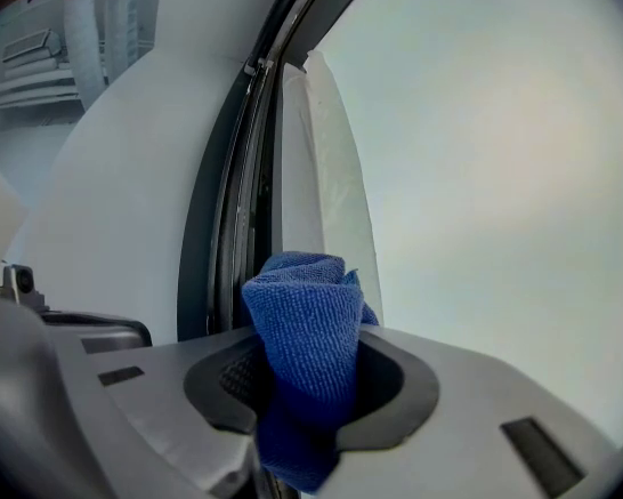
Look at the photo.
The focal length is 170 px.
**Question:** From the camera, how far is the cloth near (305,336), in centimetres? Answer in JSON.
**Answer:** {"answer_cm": 6.8}

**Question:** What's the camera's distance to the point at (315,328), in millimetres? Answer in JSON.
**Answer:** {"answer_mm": 68}

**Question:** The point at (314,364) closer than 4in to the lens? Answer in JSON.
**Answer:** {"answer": true}

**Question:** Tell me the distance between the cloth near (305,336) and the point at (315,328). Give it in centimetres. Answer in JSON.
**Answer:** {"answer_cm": 0.5}

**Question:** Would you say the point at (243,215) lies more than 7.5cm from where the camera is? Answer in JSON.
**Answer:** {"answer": true}

